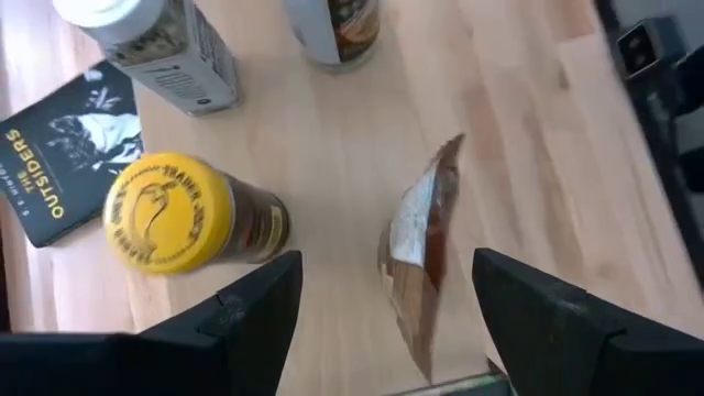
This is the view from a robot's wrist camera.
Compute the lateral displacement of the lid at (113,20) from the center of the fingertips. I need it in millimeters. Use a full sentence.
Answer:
The lateral shift required before the jaws line up with the lid at (113,20) is 113 millimeters left.
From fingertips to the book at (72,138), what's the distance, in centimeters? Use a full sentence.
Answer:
The distance separating the book at (72,138) from the fingertips is 44.1 centimeters.
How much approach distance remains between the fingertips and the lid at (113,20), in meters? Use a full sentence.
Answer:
Depth-wise, along the approach, the lid at (113,20) lies in front of the fingers by 0.070 meters.
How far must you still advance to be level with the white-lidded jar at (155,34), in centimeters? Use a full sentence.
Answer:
The forward distance from the fingertips along the tool axis to the white-lidded jar at (155,34) is 8.2 centimeters.
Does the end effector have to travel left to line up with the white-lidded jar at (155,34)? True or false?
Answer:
True.
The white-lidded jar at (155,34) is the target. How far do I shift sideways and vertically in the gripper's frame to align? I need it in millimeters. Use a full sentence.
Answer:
In the end effector's frame, pointing the fingers straight at the white-lidded jar at (155,34) calls for a shift of 102 millimeters left and 72 millimeters up.
